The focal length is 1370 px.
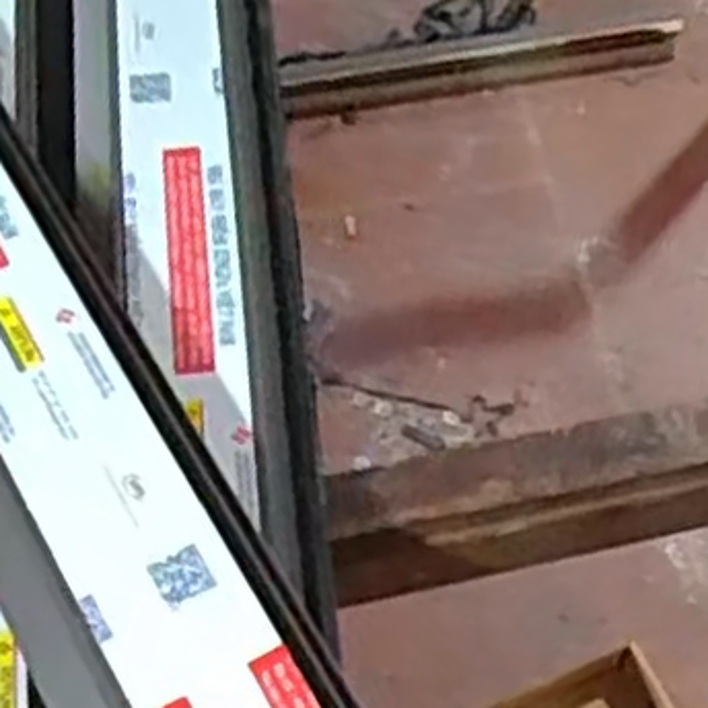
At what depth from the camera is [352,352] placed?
1575mm

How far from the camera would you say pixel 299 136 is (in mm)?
1815

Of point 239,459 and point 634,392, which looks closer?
point 239,459

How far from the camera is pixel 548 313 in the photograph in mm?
1616

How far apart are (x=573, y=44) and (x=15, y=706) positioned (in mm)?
1553

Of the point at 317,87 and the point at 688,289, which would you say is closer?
the point at 688,289

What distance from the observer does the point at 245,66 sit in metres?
0.66

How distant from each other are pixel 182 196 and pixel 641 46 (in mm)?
1385

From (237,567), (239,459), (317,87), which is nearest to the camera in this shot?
(237,567)

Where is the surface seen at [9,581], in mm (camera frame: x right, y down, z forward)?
(-112, 74, 449)

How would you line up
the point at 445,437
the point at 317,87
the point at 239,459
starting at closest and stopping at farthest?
the point at 239,459 → the point at 445,437 → the point at 317,87

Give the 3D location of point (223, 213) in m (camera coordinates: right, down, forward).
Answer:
(-0.054, -0.058, 0.590)

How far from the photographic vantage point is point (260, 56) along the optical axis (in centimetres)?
67.8

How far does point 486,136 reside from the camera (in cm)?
176.5

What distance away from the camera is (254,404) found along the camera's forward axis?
1.773ft

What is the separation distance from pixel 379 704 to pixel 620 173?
0.78 m

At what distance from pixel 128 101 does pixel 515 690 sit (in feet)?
3.04

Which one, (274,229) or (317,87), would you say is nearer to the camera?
(274,229)

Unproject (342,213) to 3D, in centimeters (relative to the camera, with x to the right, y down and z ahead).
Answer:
(-1.2, -16.8, 168.9)

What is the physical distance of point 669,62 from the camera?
1841mm

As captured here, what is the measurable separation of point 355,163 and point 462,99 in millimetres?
177

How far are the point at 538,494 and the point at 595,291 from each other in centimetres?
111.1

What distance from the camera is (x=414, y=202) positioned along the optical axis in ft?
5.62
